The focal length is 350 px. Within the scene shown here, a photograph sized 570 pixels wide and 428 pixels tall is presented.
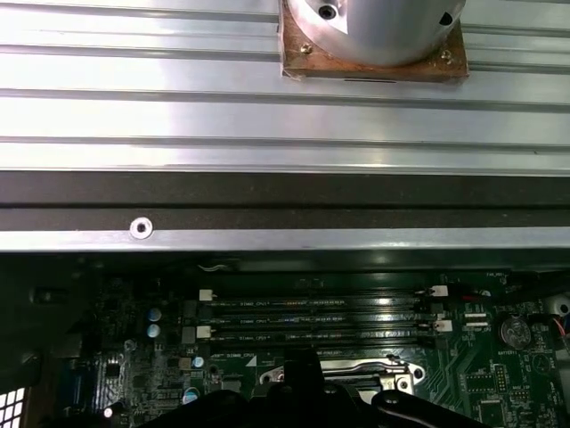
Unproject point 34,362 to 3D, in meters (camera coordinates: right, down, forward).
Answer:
(-0.123, 0.070, 0.170)

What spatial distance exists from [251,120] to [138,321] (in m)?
0.166

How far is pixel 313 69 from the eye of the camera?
0.926 feet

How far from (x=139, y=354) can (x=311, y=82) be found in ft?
0.771

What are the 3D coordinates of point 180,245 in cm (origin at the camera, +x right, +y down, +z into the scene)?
(-2.4, 0.6, 8.0)

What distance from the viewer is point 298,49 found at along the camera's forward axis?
285 mm

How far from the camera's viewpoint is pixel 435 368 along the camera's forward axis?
219 mm

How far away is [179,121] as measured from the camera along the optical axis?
27.2cm

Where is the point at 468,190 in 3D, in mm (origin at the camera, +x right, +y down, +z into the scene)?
(45, -7, 86)

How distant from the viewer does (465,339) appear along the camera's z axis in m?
0.226

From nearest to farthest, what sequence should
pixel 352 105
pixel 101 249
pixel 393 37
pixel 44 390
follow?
pixel 101 249, pixel 44 390, pixel 393 37, pixel 352 105

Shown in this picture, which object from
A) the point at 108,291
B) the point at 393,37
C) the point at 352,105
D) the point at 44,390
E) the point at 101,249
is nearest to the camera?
the point at 101,249

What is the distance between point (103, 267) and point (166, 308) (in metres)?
0.049

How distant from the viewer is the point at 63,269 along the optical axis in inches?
5.69

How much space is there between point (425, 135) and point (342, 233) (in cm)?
23.7

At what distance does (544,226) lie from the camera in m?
0.088

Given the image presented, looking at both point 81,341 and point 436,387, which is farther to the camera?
point 436,387

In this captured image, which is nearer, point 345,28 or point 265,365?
point 265,365

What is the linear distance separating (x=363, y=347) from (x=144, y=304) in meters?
0.138

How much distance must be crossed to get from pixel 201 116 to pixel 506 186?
234mm

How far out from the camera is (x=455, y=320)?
228mm

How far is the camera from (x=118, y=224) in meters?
0.080

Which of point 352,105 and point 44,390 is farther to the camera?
point 352,105
